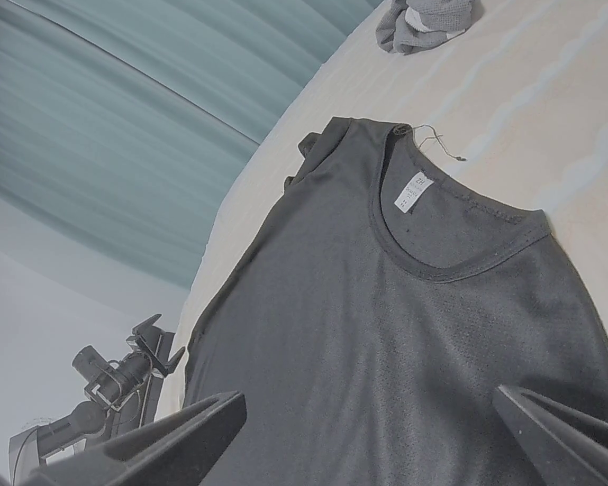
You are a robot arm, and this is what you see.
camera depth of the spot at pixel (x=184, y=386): 22.5 inches
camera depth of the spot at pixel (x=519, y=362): 3.4 inches
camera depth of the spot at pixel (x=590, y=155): 3.6 inches
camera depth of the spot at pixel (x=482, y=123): 6.6 inches
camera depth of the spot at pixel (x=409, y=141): 9.0 inches
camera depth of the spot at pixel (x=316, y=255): 11.2 inches
